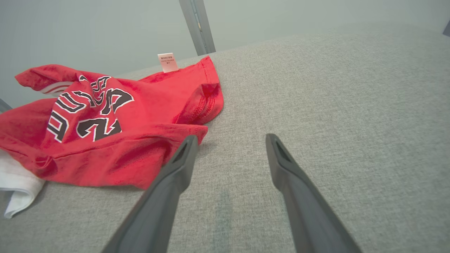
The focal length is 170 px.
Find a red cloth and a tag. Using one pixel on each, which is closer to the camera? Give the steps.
Red cloth: pixel (146, 114), depth: about 20.0 cm
Tag: pixel (167, 60), depth: about 28.3 cm
Compare the depths: 20.0 < 28.3
Closer to the camera: red cloth
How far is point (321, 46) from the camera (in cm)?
28.1
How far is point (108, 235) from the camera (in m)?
0.139
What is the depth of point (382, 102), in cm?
17.3
